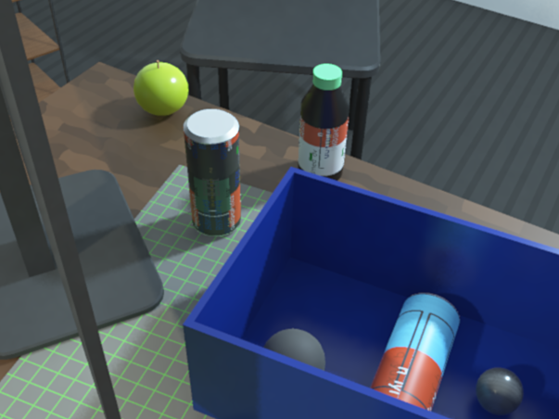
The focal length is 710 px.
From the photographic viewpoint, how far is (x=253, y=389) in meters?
0.547

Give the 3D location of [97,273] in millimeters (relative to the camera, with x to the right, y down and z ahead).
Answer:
(-179, 64, 707)

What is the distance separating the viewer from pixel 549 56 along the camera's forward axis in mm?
2430

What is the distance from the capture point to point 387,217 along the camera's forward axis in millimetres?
642

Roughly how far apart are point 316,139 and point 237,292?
0.239 metres

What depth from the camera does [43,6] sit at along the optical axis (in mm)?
2583

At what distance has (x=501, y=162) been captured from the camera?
200.3 centimetres

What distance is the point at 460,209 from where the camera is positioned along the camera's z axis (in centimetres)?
79.8

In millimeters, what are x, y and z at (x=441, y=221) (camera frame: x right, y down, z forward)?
(143, 10, 617)

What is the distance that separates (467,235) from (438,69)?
184.4cm

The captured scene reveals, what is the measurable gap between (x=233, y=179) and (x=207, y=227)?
0.067 meters

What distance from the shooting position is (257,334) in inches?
26.21

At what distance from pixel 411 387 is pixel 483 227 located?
15.2 centimetres

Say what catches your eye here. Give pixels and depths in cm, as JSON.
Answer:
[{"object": "can", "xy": [213, 171], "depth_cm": 69.2}, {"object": "ball", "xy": [499, 391], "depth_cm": 58.3}, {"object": "monitor", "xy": [94, 199], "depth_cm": 78.4}]

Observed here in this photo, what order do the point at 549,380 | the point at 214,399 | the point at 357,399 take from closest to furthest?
the point at 357,399, the point at 214,399, the point at 549,380

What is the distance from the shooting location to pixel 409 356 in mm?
587

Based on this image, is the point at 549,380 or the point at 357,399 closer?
the point at 357,399
